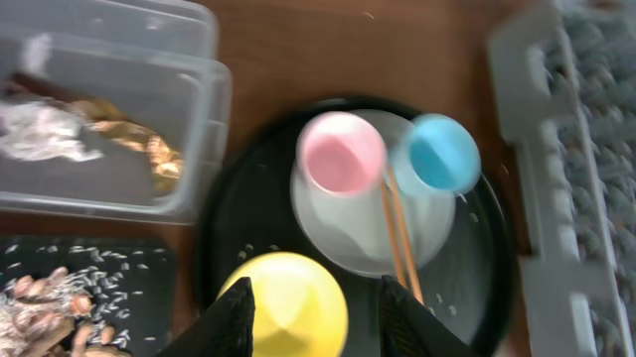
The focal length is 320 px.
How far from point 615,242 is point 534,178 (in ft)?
0.500

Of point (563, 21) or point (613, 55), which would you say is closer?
point (563, 21)

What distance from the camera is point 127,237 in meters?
0.327

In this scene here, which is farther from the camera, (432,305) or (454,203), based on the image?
(454,203)

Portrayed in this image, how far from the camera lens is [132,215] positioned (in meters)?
0.331

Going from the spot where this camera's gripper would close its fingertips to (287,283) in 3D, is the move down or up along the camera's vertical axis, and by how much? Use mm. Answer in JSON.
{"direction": "down", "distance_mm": 75}

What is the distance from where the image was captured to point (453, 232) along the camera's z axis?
389 millimetres

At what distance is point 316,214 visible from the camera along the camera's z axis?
1.187 feet

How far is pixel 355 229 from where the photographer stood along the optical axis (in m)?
0.367

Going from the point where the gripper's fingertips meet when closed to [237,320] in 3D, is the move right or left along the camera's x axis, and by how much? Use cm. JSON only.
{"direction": "left", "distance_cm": 1.8}

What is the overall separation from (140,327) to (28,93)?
0.231 m

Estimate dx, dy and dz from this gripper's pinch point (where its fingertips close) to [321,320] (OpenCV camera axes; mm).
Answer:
(4, 113, 238)

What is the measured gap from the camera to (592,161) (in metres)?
0.325

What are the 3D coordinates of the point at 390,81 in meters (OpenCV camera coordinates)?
(0.094, -0.128, 0.424)

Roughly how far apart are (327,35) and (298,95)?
9.7cm

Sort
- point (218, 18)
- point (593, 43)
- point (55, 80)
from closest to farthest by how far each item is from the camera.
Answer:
point (55, 80) → point (218, 18) → point (593, 43)

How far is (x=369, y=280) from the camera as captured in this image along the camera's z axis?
1.182 ft

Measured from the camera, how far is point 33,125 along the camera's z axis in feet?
0.967

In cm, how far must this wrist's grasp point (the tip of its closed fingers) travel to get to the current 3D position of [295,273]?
24.3

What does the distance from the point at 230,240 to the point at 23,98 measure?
216 mm

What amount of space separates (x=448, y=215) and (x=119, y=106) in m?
0.388

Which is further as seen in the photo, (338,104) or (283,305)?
(338,104)

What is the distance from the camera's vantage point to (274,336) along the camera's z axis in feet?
1.072

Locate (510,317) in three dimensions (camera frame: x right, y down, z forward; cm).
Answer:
(21.6, 15.7, 36.0)

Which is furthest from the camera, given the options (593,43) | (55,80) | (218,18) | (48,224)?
(593,43)

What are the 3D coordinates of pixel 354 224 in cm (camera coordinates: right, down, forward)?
(4.1, 5.2, 36.8)

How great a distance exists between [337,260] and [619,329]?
26.7 cm
